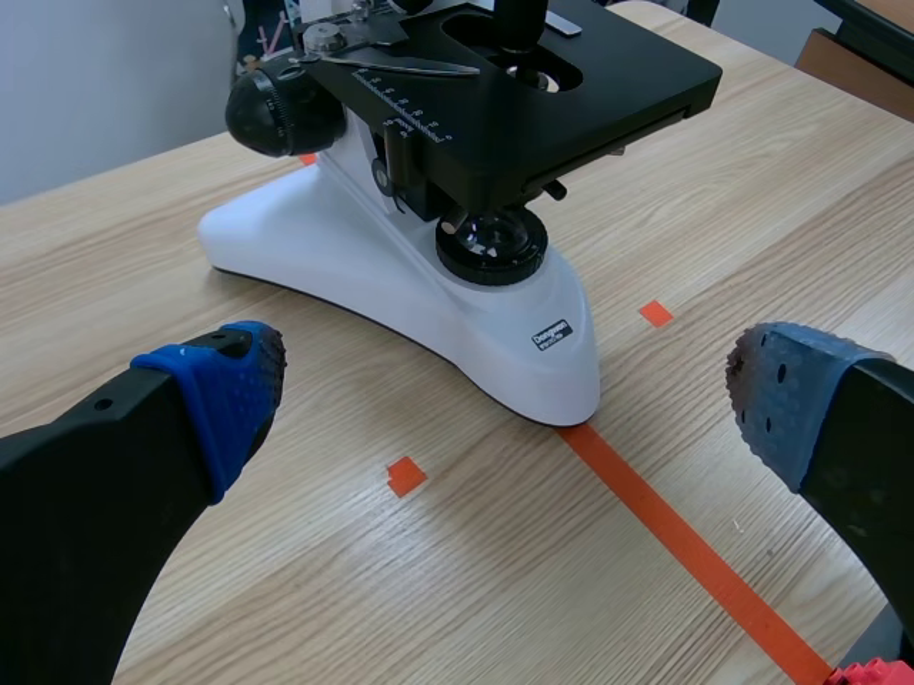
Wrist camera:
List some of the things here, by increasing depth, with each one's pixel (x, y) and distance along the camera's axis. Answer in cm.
1. black and white microscope: [434, 126]; 21.4 cm
2. orange tape: [763, 625]; 28.2 cm
3. orange tape: [404, 475]; 32.6 cm
4. orange tape: [654, 313]; 40.9 cm

